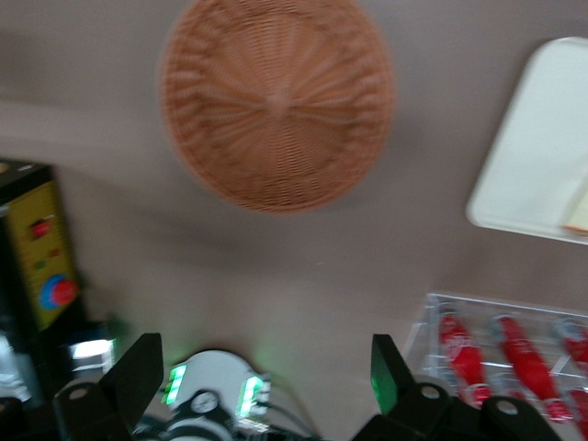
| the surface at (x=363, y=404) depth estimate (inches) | 31 |
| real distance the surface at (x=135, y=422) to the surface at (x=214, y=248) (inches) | 20 |
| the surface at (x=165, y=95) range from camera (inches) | 18 |
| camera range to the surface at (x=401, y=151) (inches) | 20 |
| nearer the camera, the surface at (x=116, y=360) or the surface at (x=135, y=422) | surface at (x=135, y=422) |
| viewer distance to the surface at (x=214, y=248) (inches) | 24 |
